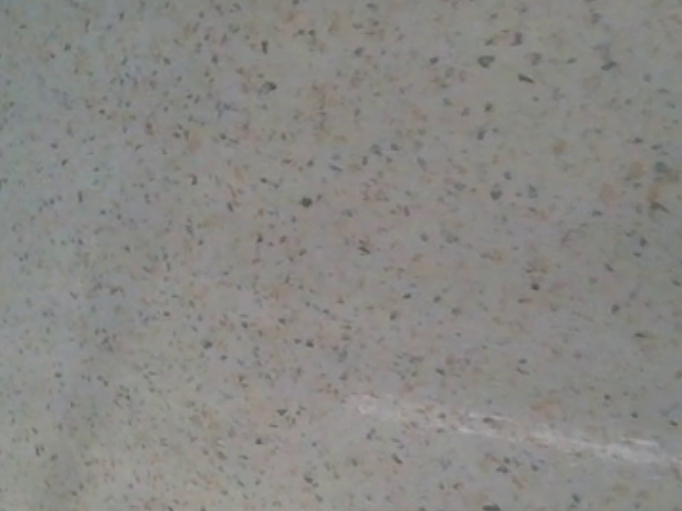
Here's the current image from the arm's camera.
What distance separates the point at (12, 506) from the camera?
0.364 m
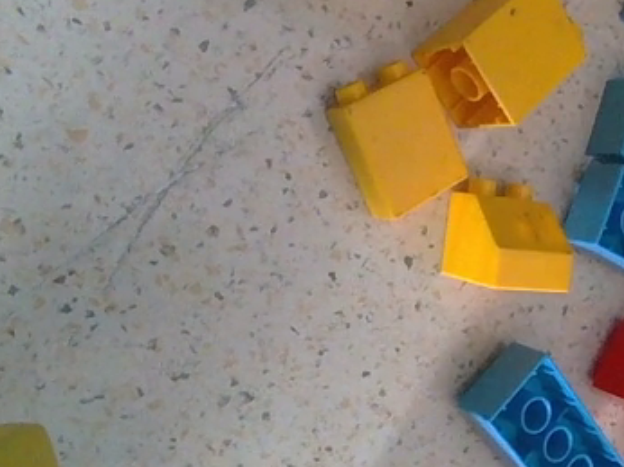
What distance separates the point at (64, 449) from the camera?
0.204 m
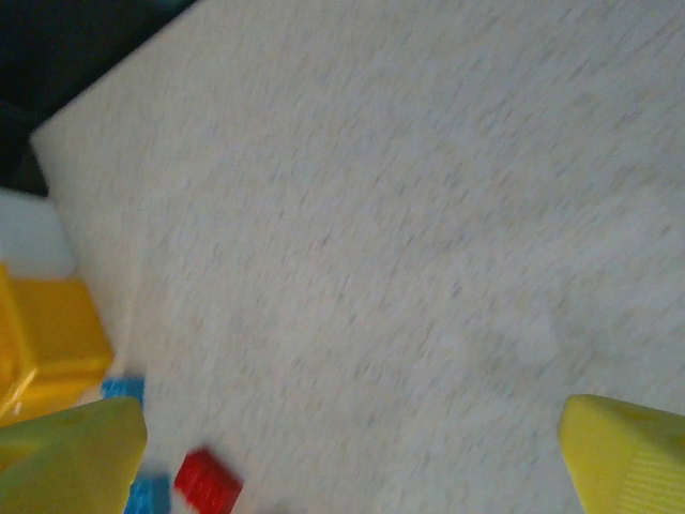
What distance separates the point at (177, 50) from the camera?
0.417 m
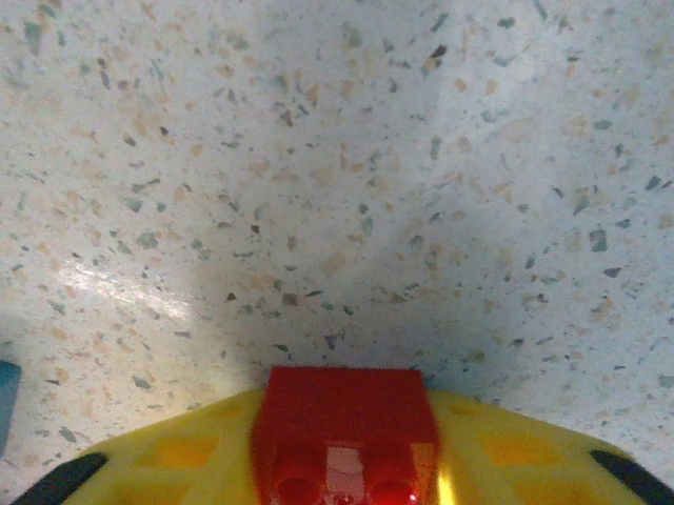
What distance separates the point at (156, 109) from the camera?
0.067 m
